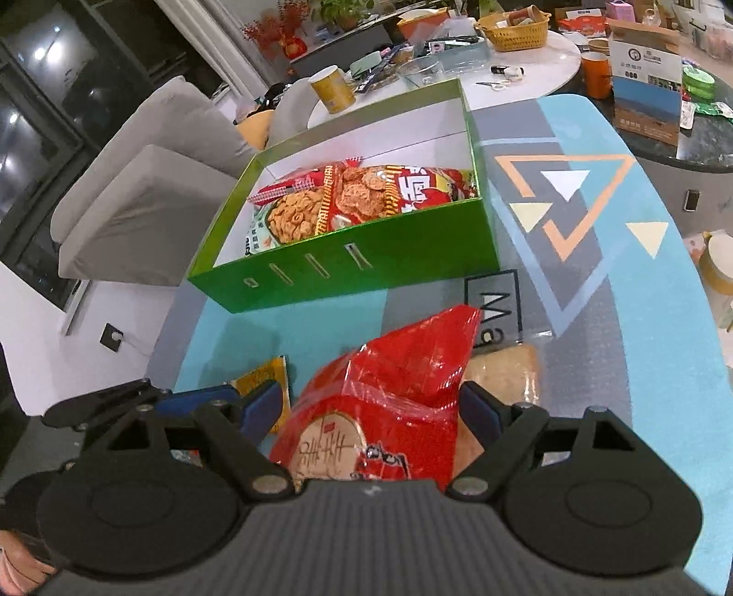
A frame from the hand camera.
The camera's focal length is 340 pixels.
Checking: how far is the tan packet near (504, 372) from my camera right now in cm? Tell me briefly. Answer: I'd say 16.1 centimetres.
Find the depth of the teal patterned table near (642, 298). I need it in cm. Tell me briefly. Answer: Its depth is about 16.8 centimetres.
Which sits closer to the camera, the grey sofa near (137, 193) or the point at (249, 71), in this frame? Tell me briefly. Answer: The grey sofa near (137, 193) is in front.
